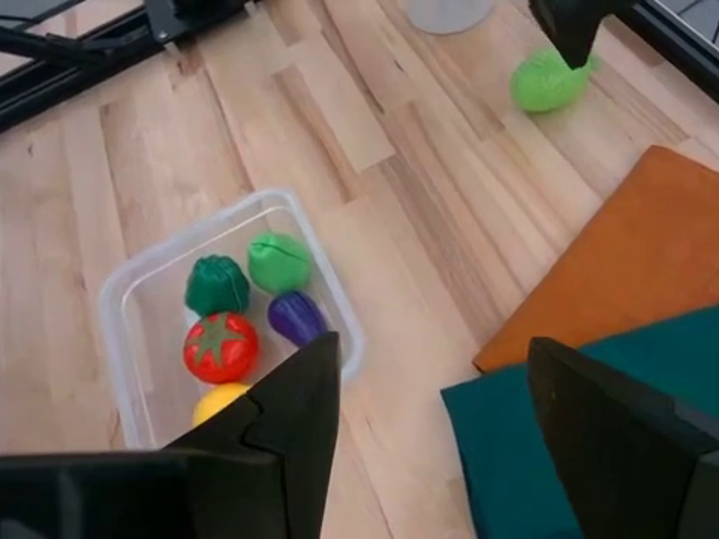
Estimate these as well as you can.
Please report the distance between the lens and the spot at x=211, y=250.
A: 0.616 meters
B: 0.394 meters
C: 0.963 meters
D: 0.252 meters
B

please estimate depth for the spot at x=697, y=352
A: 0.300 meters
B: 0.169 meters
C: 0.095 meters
A

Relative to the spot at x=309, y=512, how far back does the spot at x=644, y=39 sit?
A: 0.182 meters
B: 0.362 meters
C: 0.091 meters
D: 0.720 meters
B

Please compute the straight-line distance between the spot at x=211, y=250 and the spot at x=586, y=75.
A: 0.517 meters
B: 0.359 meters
B

